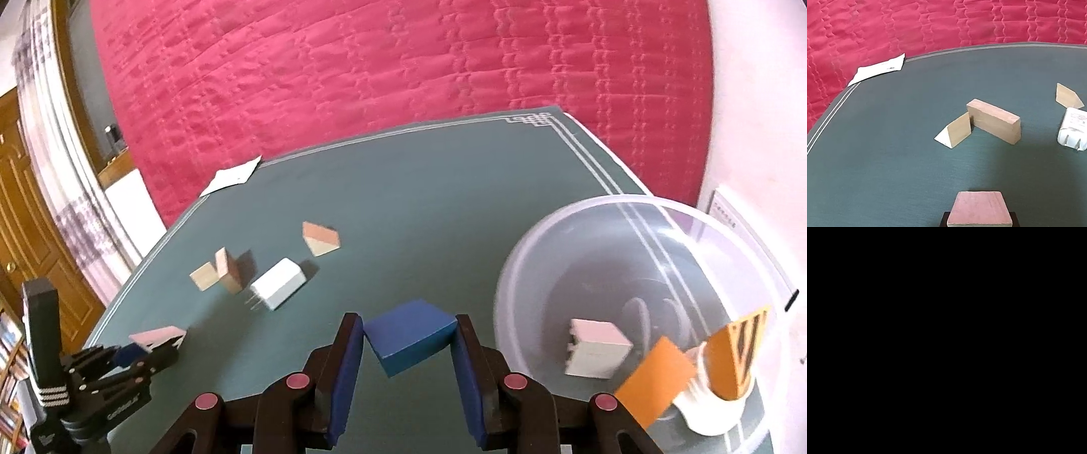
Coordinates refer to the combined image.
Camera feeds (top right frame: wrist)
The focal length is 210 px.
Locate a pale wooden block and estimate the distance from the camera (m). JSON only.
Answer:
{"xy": [979, 218], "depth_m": 0.087}

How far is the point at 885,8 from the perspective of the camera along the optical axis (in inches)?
20.53

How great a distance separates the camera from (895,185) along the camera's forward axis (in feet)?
0.577

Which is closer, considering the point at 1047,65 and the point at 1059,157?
the point at 1059,157

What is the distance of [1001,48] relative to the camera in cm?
48.1

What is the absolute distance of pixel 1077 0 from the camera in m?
0.472

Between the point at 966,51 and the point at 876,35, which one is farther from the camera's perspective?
the point at 876,35

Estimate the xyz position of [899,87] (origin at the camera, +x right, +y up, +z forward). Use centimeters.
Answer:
(-8.8, 5.2, 37.8)

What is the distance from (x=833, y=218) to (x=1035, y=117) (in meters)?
0.240

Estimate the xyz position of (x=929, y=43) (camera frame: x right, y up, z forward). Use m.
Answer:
(-0.054, 0.202, 0.567)

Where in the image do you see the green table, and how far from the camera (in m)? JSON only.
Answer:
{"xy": [846, 196], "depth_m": 0.176}

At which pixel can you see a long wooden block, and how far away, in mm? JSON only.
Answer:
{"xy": [995, 120], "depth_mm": 189}

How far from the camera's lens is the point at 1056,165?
0.155 meters

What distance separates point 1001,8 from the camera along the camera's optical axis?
20.36 inches

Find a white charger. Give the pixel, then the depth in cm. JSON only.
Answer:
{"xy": [1074, 133], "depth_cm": 15.9}

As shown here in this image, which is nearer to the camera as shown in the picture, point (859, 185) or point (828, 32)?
point (859, 185)

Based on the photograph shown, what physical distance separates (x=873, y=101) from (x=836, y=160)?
0.143 m

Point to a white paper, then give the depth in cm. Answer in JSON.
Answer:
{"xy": [879, 70], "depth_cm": 49.6}

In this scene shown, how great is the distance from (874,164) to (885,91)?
7.96 inches

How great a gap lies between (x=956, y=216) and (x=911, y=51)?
1.803 feet

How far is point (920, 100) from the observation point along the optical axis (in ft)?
1.016

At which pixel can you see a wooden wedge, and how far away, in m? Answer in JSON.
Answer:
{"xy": [955, 131], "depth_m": 0.196}

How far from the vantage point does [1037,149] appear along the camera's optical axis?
0.581 ft
